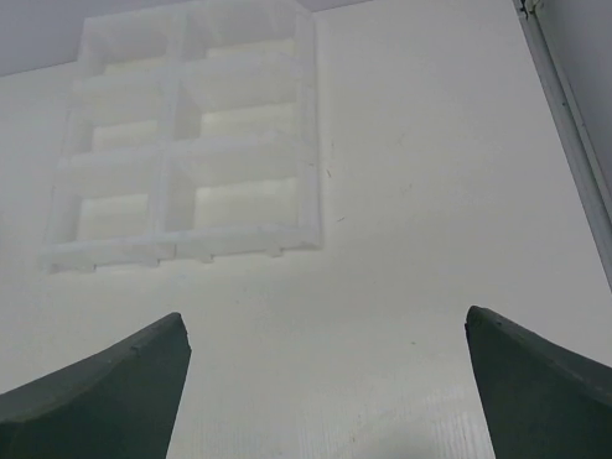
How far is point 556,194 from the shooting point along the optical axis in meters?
0.600

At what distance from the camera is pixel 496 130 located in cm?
65.3

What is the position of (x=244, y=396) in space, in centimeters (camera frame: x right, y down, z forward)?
(-7.1, 19.1, 54.4)

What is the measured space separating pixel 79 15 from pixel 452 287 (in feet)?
2.144

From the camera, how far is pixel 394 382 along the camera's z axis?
52.7 cm

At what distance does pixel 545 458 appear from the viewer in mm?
91

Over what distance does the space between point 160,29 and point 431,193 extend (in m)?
0.467

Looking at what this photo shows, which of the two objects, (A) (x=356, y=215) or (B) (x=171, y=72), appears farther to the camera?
(B) (x=171, y=72)

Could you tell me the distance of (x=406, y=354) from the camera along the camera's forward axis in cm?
53.9

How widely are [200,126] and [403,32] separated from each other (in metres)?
0.340

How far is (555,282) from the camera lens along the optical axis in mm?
550

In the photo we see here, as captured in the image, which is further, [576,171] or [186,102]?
[186,102]

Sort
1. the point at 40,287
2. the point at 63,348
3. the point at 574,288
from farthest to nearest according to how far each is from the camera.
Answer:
the point at 40,287, the point at 63,348, the point at 574,288

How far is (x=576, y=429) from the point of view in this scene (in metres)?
0.079

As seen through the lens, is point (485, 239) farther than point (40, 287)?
No

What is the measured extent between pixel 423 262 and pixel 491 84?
0.962ft

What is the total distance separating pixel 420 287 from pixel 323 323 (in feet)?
0.406

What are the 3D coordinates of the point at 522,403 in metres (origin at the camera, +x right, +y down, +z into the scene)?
(0.048, 0.039, 0.102)

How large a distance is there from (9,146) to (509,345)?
82.7cm

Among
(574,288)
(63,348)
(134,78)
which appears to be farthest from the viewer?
(134,78)

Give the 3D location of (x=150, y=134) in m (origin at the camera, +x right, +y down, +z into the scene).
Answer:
(-0.226, -0.137, 0.720)

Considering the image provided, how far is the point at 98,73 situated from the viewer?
2.511 ft

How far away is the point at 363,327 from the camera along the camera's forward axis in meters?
0.560
